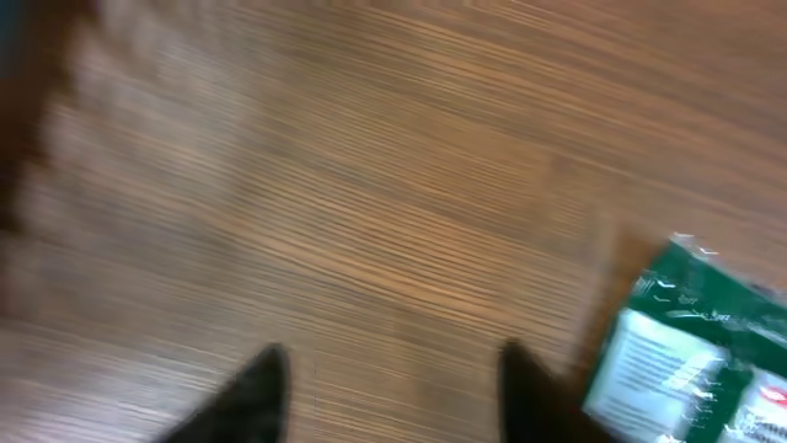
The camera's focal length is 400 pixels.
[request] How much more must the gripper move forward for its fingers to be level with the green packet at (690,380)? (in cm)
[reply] Approx. 8.4 cm.
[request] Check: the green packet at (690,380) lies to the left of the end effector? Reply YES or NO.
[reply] NO
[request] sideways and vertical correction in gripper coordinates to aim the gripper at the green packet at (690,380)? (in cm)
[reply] Right by 16.1 cm, down by 9.8 cm.
